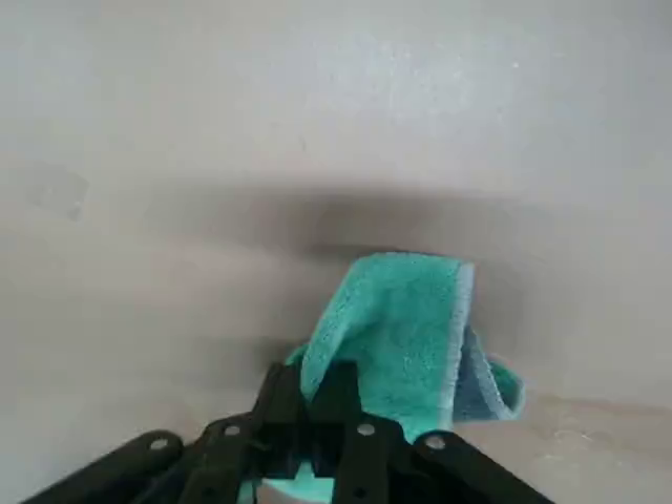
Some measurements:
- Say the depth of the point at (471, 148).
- Its depth is about 7.2 inches.
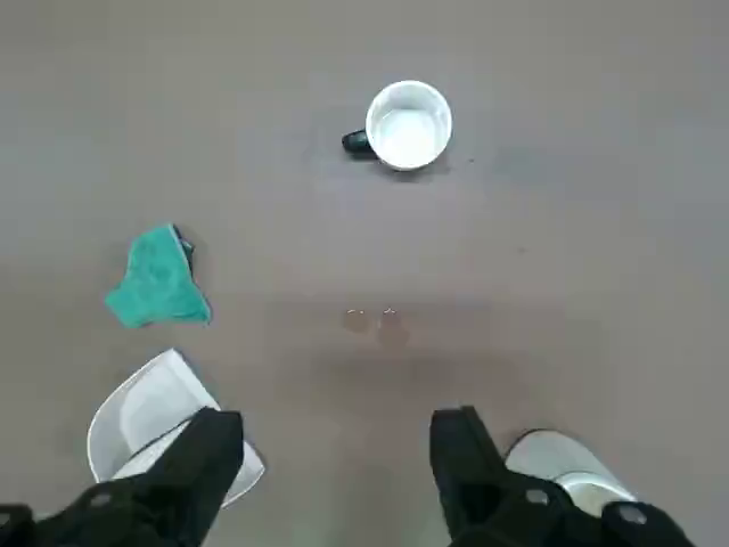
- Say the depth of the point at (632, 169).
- Its depth is about 22.7 inches.
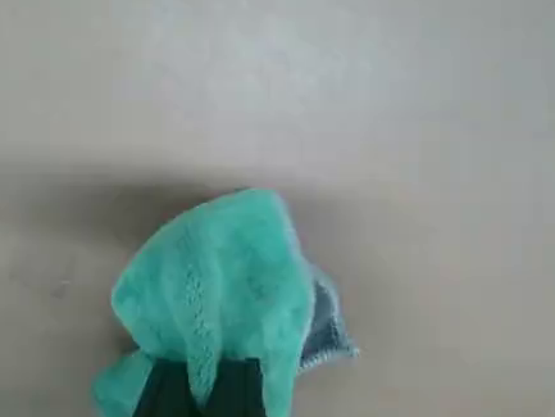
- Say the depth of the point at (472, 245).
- Its depth is about 9.8 inches.
